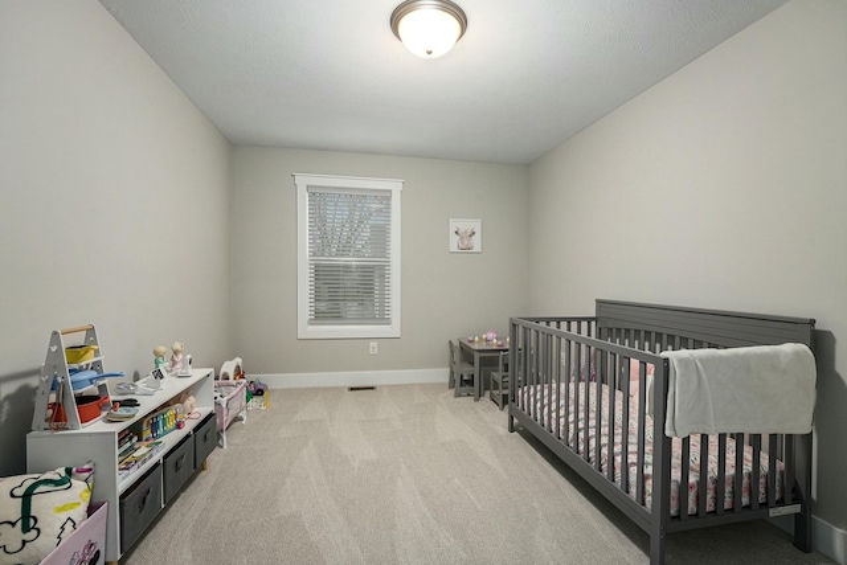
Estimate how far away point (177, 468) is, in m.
1.828
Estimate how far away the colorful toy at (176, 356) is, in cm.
220.1
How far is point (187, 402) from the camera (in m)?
2.162
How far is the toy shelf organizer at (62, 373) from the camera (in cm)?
135.0
